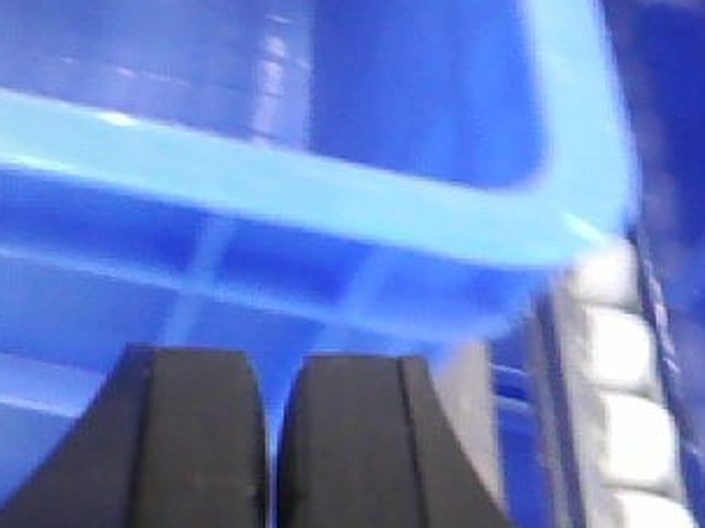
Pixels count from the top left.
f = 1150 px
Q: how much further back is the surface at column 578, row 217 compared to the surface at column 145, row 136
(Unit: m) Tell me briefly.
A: Looks like 0.03 metres.
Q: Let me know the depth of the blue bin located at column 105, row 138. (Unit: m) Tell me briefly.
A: 0.17 metres.
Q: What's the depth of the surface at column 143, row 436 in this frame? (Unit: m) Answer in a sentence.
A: The camera is 0.10 metres from the surface at column 143, row 436.
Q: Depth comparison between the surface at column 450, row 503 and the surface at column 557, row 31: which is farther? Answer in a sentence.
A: It's the surface at column 557, row 31.
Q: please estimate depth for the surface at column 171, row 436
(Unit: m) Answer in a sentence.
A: I'd estimate 0.10 metres.
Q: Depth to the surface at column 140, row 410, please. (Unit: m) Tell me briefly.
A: Approximately 0.10 metres.
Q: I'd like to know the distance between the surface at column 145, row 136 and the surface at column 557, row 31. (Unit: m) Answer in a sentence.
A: The distance is about 0.10 metres.
